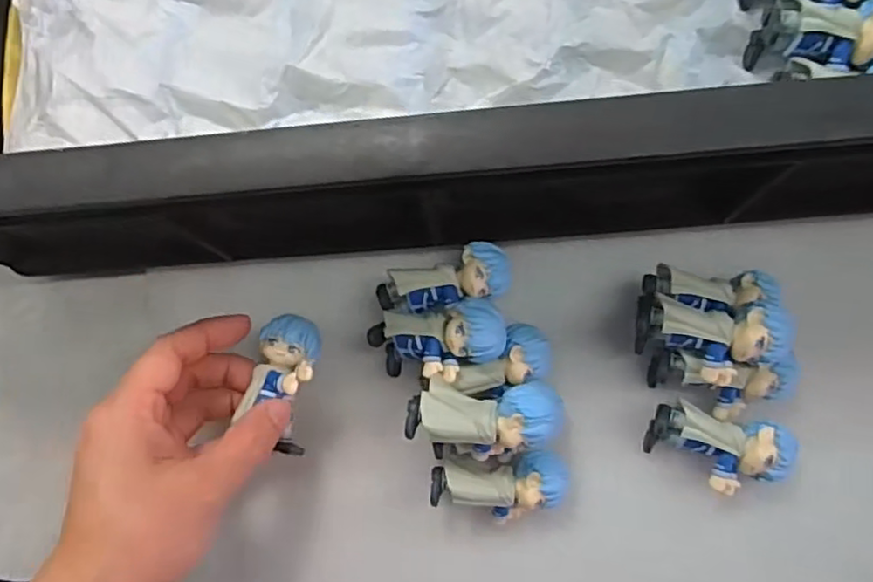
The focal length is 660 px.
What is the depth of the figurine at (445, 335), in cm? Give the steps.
Endpoints: (369, 345), (506, 325)
Actual span ≈ 6.3 cm
Span in the image = sqrt((506 - 369)^2 + (345 - 325)^2) = 138 px
Distance from the camera = focal length * actual span / span in the image = 660 * 6.3 / 138 = 30.1 cm
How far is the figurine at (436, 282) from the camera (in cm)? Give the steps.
Endpoints: (376, 293), (510, 264)
Actual span ≈ 6.5 cm
Span in the image = sqrt((510 - 376)^2 + (293 - 264)^2) = 137 px
Distance from the camera = focal length * actual span / span in the image = 660 * 6.5 / 137 = 31.3 cm
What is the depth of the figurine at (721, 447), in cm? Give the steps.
Endpoints: (644, 434), (792, 471)
Actual span ≈ 7.0 cm
Span in the image = sqrt((792 - 644)^2 + (471 - 434)^2) = 153 px
Distance from the camera = focal length * actual span / span in the image = 660 * 7.0 / 153 = 30.2 cm
